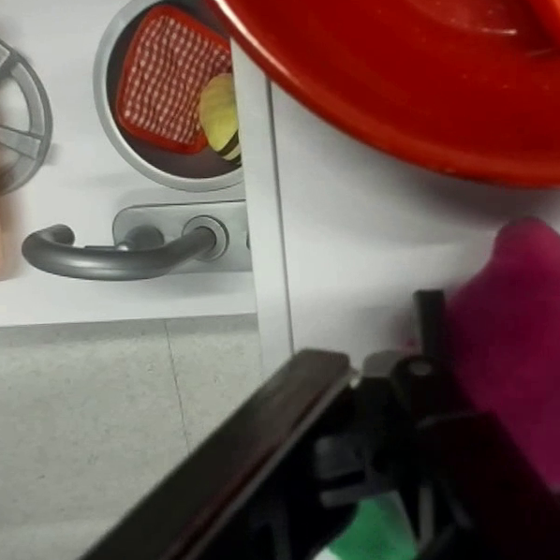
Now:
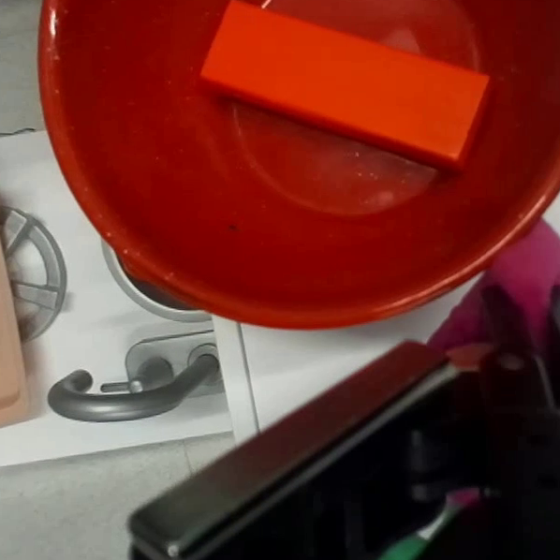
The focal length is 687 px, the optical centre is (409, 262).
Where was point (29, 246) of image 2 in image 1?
[12, 86]
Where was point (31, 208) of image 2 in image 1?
[15, 41]
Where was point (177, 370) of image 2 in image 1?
[169, 239]
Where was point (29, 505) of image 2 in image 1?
[2, 381]
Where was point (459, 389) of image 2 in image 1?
on the gripper
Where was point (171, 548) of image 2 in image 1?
on the gripper
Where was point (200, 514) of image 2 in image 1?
on the gripper
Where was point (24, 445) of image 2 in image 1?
out of view
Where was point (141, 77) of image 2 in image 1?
out of view
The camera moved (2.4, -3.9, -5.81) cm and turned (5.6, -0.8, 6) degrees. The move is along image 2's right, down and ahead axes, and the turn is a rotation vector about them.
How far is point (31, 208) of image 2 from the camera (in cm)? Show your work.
In image 1: (15, 41)
Lens distortion: small
Without the rotation = (15, 41) rotated by (-5.6, 0.8, -6) degrees = (20, 154)
Shift in y = 154 - 208 = -54 px
Pixels from centre = 154 - 262 = -108 px
Depth = (focal length × move down - pixels from centre × move ahead) / shift = (687 × (-3.9) - (-108) × (-5.81)) / (-54) = (-2679.3 - 627.48) / (-54) = -3306.78 / (-54) = 61.2 cm
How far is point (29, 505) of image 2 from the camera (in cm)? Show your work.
In image 1: (2, 381)
Lens distortion: small
Without the rotation = (2, 381) rotated by (-5.6, 0.8, -6) degrees = (23, 493)
Shift in y = 493 - 505 = -12 px
Pixels from centre = 493 - 262 = 231 px
Depth = (focal length × move down - pixels from centre × move ahead) / shift = (687 × (-3.9) - 231 × (-5.81)) / (-12) = (-2679.3 - (-1342.11)) / (-12) = -1337.19 / (-12) = 111.4 cm
